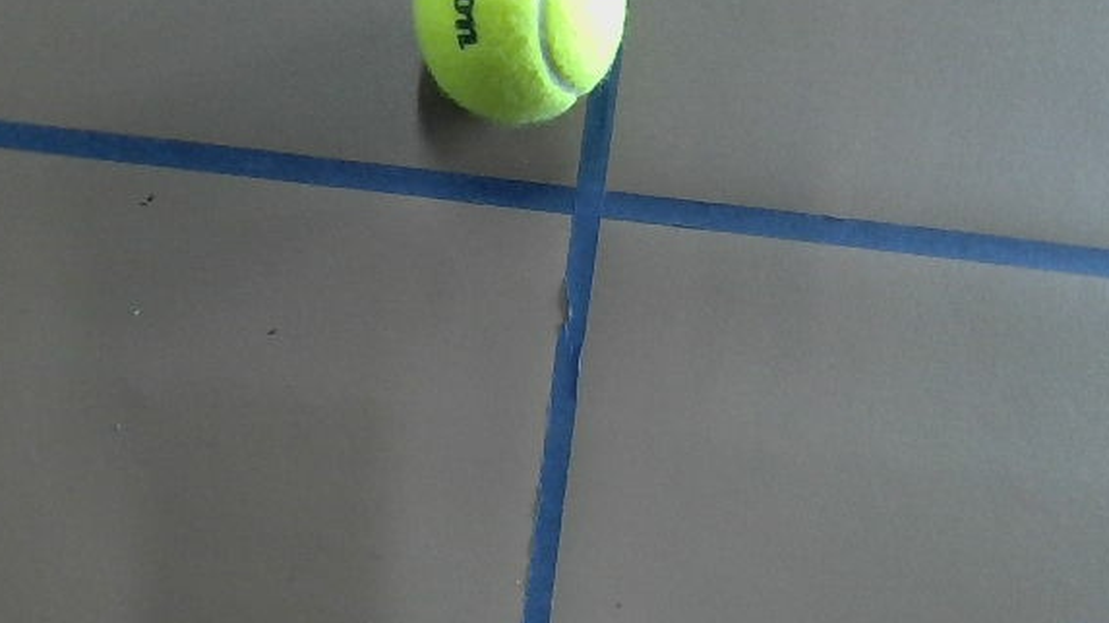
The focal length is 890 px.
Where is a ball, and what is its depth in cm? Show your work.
Position in the image: (517, 24)
Opposite edges: (415, 34), (622, 34)
Size in pixels = 622 - 415 = 207 px
True size ≈ 6.3 cm
Depth = focal length · true size / size in pixels = 890 · 6.3 / 207 = 27.1 cm
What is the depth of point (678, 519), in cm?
33.2
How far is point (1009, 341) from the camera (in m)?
0.33
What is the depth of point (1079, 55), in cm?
31.8
